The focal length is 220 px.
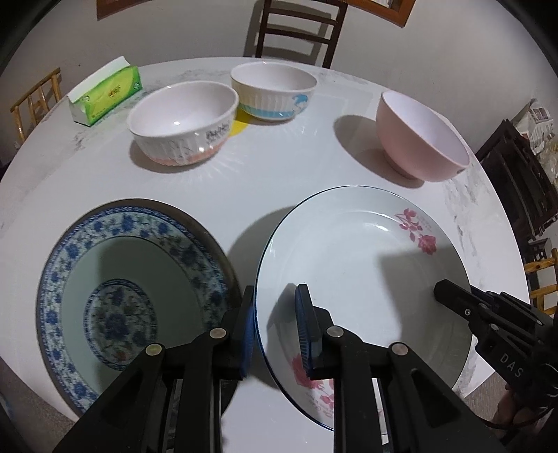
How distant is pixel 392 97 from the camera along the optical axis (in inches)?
8.54

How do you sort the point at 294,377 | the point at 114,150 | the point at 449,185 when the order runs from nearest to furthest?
the point at 294,377, the point at 114,150, the point at 449,185

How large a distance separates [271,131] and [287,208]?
0.120 metres

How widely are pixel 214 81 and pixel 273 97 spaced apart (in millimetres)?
205

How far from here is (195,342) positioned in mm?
70

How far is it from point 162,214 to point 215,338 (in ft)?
0.390

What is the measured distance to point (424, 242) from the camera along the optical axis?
0.152 metres

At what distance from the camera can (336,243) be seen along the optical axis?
5.90 inches

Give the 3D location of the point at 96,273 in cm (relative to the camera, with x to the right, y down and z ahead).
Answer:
(-15.6, 3.2, 13.4)

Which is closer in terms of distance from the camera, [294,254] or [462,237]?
[294,254]

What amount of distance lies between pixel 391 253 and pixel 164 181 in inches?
8.84

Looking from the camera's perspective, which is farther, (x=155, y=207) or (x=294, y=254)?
(x=155, y=207)

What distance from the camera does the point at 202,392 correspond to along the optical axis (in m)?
0.048

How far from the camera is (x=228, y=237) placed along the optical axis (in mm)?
179

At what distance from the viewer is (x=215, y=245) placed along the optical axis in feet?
0.484

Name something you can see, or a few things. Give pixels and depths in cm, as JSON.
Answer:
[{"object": "glossy round rose-printed plate", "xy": [348, 251], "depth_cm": 15.1}]

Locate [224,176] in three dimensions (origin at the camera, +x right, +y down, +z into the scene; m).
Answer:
(-0.054, -0.062, 0.207)

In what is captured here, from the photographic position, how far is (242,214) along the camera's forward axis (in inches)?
7.52
